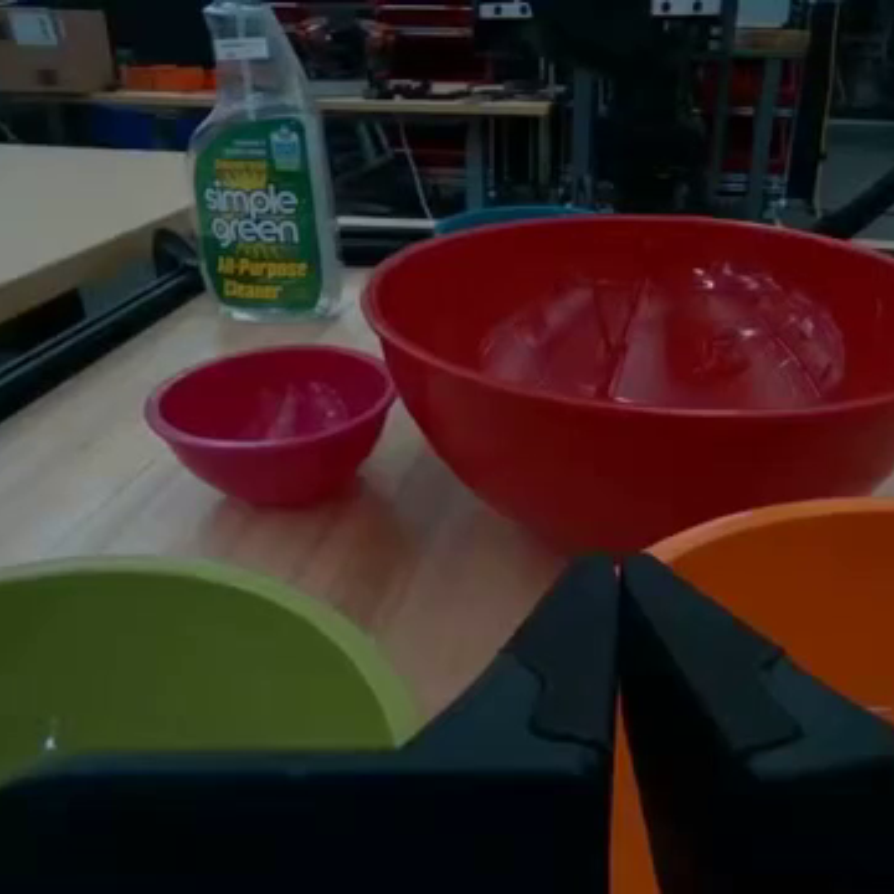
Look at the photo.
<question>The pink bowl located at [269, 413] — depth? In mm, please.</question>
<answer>433 millimeters</answer>
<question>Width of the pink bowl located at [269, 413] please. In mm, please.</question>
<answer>102 millimeters</answer>
